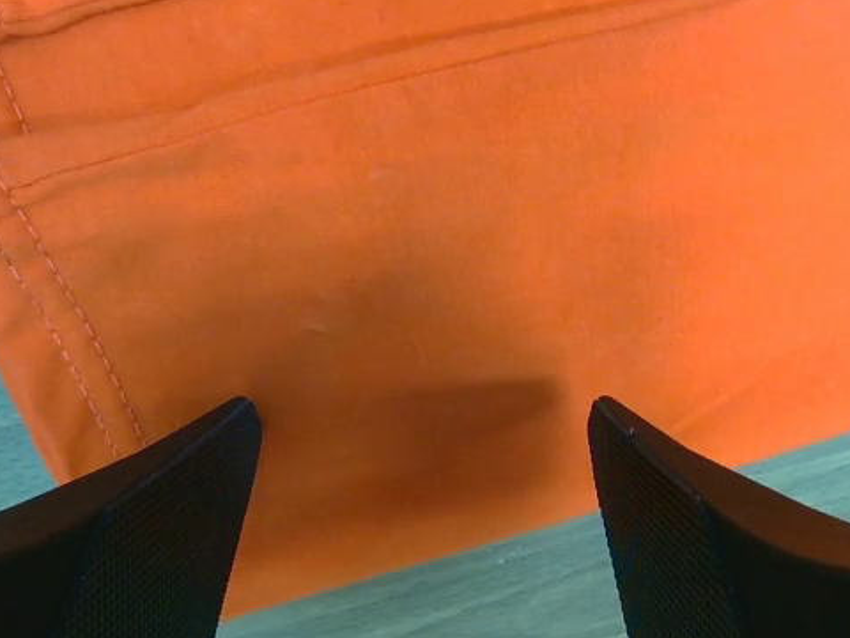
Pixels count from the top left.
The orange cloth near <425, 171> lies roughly 49mm from the fingertips.
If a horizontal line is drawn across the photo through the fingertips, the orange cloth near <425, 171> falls above it.
